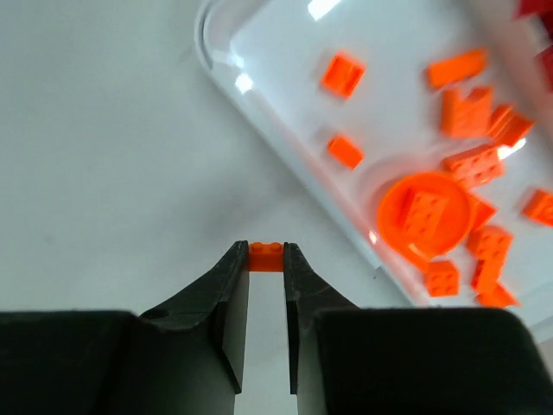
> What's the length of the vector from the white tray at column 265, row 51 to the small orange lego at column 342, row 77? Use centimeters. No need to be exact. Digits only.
4
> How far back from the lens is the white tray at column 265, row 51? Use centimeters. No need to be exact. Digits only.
17
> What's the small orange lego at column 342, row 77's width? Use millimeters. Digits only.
16
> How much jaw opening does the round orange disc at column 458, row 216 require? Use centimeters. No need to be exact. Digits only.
4
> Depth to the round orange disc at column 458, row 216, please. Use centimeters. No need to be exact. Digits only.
17
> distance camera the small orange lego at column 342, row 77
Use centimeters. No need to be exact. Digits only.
16
